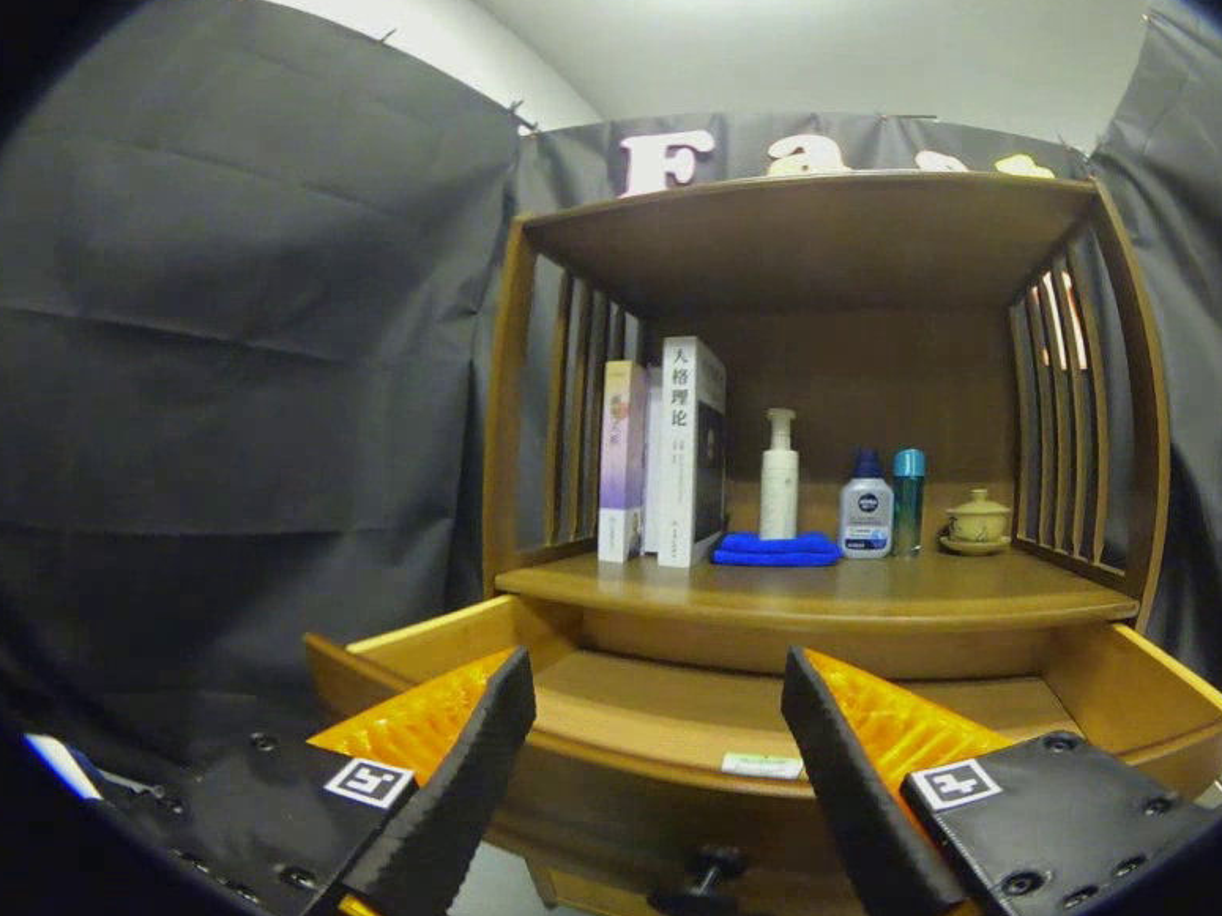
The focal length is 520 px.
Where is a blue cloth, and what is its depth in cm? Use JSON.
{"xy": [809, 551], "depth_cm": 52.8}
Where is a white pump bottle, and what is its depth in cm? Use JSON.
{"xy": [781, 459], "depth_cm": 60.3}
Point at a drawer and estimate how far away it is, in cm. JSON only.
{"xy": [592, 763], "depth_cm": 16.7}
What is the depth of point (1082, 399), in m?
0.392
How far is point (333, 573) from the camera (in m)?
0.772
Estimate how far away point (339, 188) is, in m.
0.837
